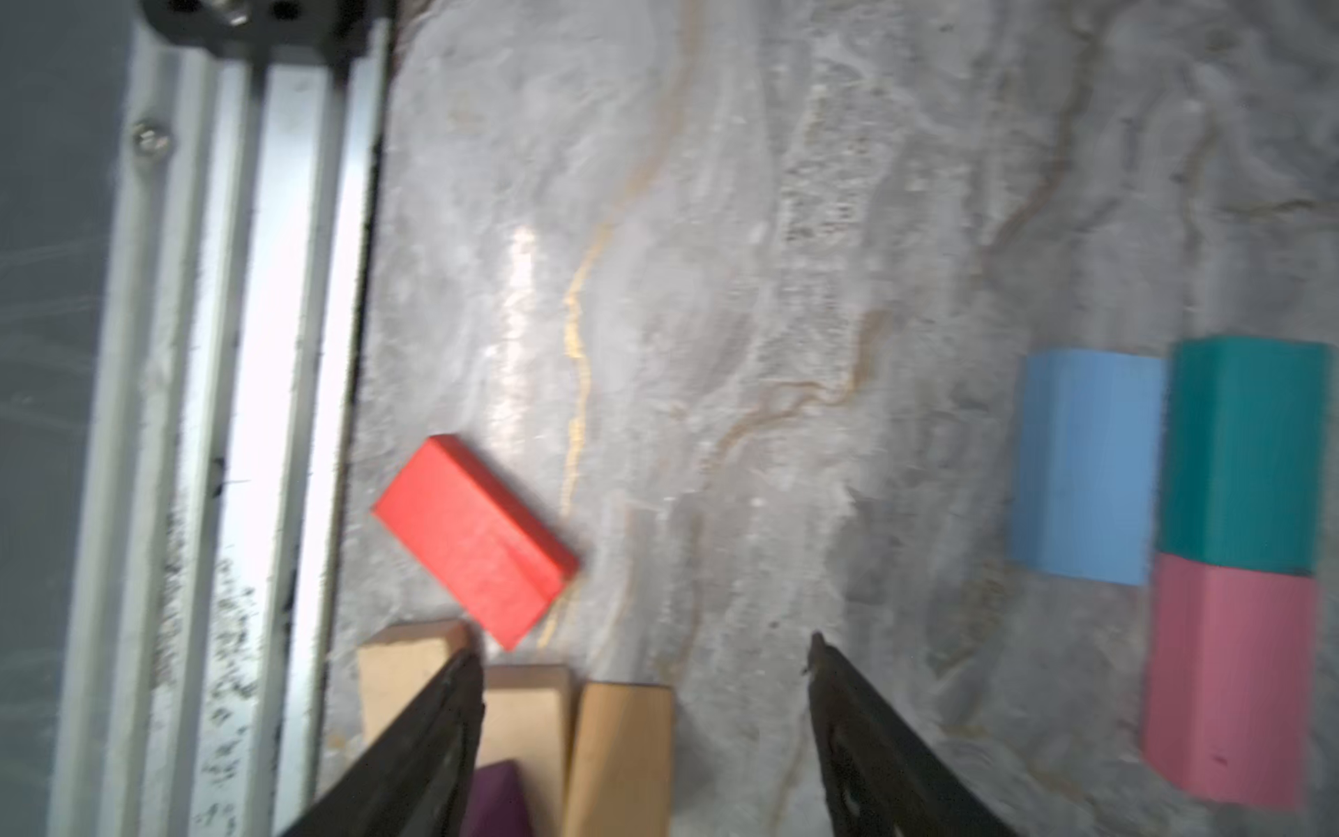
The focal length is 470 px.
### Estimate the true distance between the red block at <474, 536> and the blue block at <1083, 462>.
17.7 cm

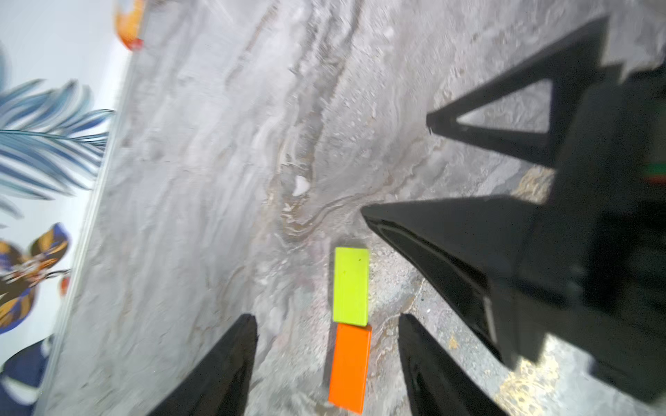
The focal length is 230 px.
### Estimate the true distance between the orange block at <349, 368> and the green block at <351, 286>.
6.2 cm

